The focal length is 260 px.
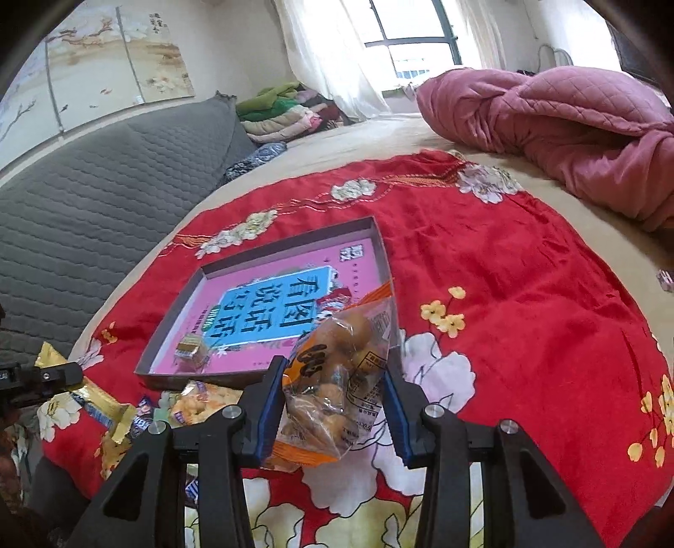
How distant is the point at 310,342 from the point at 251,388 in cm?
3.0

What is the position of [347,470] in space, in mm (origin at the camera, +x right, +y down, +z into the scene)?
(9, 114, 140)

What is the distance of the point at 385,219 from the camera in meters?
0.373

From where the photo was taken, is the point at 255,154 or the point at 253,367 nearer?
the point at 253,367

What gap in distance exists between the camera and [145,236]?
73.0 centimetres

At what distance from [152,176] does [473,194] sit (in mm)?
1099

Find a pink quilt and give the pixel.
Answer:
(568,122)

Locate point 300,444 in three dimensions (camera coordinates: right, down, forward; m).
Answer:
(-0.014, 0.061, 0.093)

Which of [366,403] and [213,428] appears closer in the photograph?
[213,428]

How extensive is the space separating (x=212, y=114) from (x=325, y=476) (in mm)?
1806

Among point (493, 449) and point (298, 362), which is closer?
point (493, 449)

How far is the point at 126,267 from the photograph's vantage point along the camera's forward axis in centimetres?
64.0

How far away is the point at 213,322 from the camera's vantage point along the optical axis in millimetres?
316

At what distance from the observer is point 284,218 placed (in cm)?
48.2

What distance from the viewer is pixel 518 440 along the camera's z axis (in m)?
0.056

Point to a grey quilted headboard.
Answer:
(105, 189)

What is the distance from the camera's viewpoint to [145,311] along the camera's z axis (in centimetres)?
36.6

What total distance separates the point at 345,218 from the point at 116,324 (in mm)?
466

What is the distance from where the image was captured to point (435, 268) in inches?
10.22
